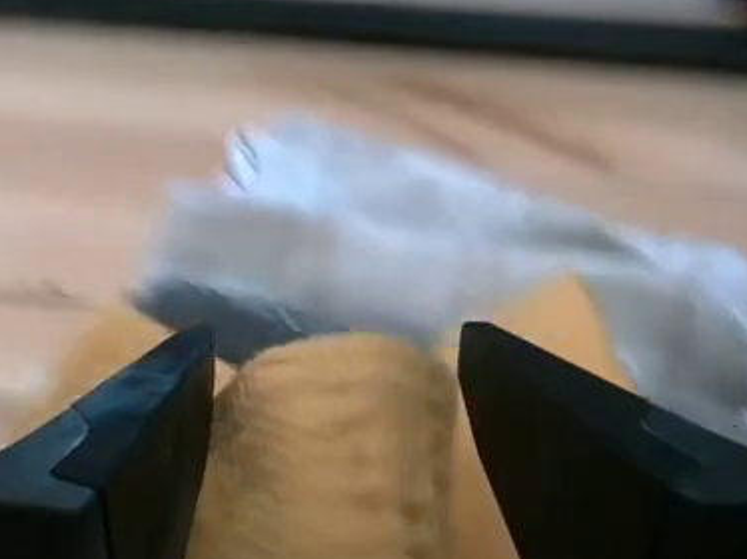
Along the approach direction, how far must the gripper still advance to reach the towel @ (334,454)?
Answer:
Approx. 1.2 centimetres.
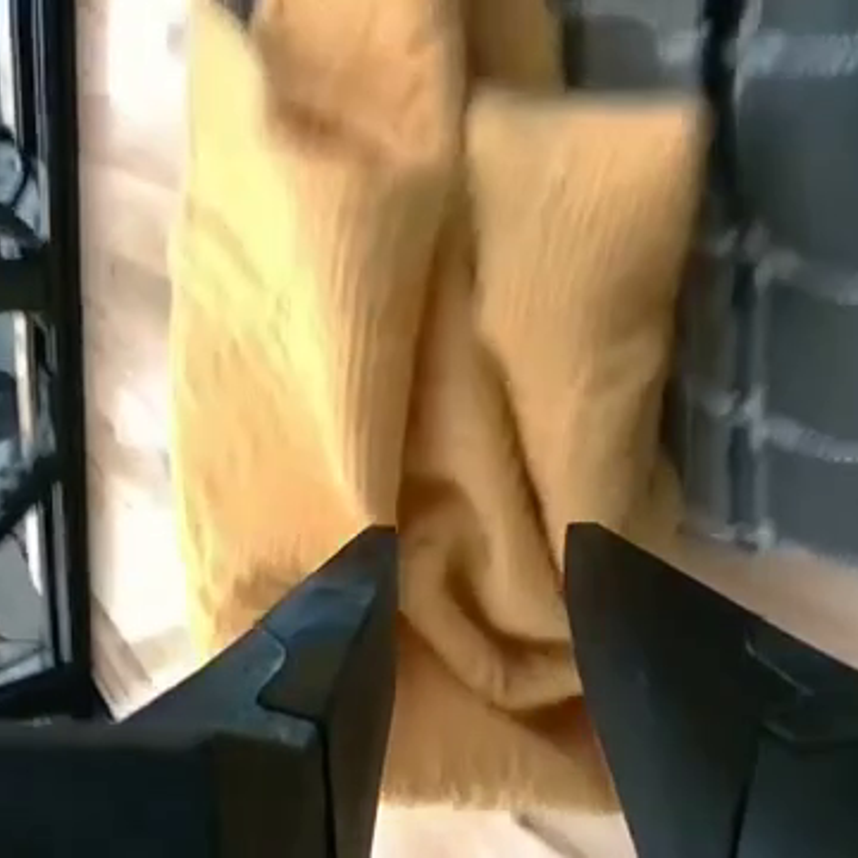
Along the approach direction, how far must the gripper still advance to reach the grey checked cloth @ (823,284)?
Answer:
Approx. 2.6 centimetres.
